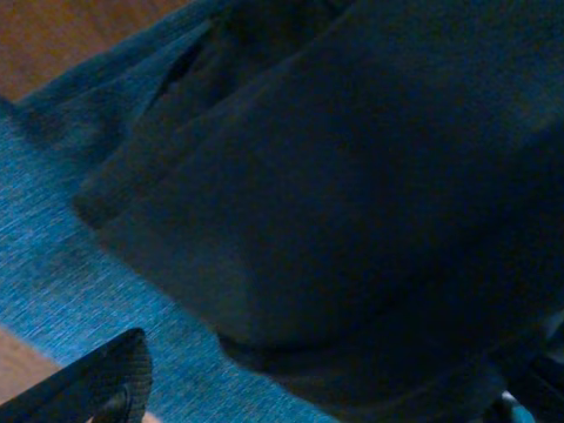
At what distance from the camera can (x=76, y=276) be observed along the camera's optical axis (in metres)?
0.115

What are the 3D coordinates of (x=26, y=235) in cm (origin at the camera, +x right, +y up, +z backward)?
(-7.2, -0.7, -11.4)

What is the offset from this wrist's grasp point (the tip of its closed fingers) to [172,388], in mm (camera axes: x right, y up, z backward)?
(-40, -19, -21)

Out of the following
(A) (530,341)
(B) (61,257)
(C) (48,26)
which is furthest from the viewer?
(C) (48,26)

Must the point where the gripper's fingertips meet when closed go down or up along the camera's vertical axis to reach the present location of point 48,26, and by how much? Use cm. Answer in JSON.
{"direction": "up", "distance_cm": 11.1}

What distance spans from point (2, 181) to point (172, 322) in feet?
0.205

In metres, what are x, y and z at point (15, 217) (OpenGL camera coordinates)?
(-0.075, -0.002, -0.114)

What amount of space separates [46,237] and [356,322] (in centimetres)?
9.1

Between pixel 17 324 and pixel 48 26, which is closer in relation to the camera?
pixel 17 324

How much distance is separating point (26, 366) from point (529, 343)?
0.540 ft

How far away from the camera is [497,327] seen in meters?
0.074

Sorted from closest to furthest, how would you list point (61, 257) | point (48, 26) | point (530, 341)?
point (530, 341) → point (61, 257) → point (48, 26)

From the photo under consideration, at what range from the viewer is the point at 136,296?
0.378 feet

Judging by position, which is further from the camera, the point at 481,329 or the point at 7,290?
the point at 7,290

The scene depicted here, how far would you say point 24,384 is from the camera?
0.480ft

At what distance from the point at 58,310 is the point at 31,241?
0.84 inches

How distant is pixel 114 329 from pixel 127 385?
32 mm

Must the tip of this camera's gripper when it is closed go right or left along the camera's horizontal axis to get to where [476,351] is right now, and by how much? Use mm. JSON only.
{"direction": "right", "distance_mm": 33}

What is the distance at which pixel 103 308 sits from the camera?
0.115 m

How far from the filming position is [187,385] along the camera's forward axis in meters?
0.116

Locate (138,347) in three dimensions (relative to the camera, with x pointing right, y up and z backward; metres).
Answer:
(-0.034, -0.032, -0.093)

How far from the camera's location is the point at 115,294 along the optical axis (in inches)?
4.52

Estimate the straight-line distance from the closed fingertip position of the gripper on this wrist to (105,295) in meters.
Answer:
0.062

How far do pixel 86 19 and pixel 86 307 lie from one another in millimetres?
129

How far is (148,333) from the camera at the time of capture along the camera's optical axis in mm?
115

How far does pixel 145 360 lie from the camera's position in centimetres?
9.7

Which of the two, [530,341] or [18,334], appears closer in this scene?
[530,341]
